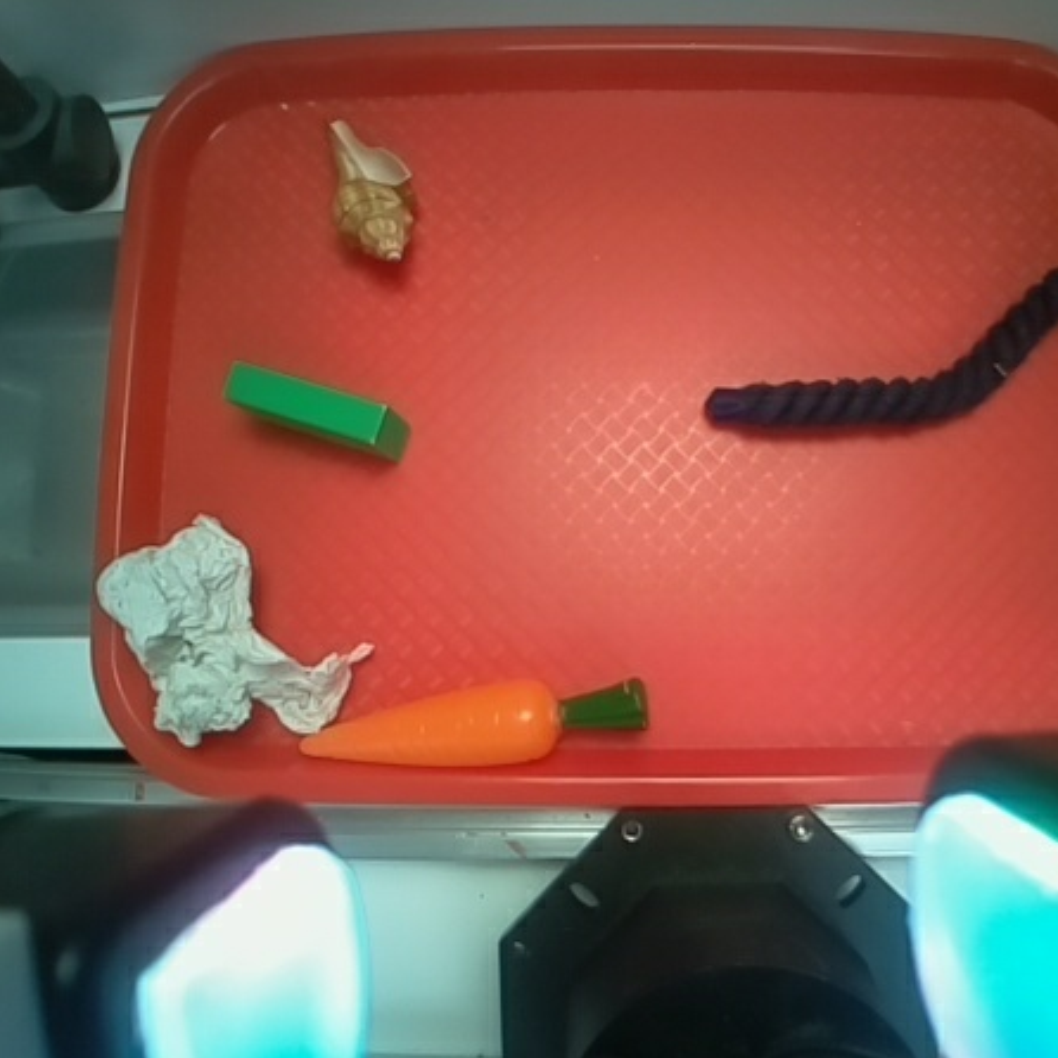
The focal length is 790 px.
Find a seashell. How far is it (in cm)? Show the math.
Location: (368, 193)
Endpoints: (338, 193), (409, 187)
Size in the image = √((409 − 338)² + (193 − 187)²) = 71 px
Real size ≈ 2.6 cm
Depth = focal length × real size ÷ size in the image = 790 × 2.6 ÷ 71 = 28.9 cm
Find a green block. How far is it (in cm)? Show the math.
Location: (316, 409)
Endpoints: (226, 382), (407, 438)
Size in the image = √((407 − 226)² + (438 − 382)²) = 189 px
Real size ≈ 6.6 cm
Depth = focal length × real size ÷ size in the image = 790 × 6.6 ÷ 189 = 27.6 cm
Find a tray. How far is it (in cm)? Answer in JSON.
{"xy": [632, 774], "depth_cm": 27.8}
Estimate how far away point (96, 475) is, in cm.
30.2
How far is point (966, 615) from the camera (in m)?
0.29
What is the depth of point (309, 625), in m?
0.29
